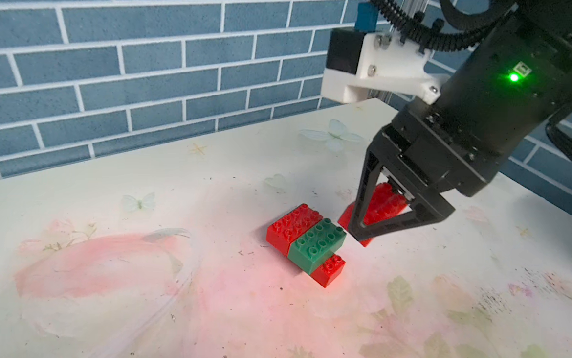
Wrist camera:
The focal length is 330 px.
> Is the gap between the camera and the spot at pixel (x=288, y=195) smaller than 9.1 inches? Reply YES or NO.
NO
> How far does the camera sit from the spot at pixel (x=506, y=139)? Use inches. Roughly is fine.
8 inches
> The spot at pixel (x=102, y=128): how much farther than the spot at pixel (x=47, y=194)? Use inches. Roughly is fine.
3 inches
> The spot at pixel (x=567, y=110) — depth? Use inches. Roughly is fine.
8 inches
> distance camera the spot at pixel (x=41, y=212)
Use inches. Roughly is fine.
14 inches
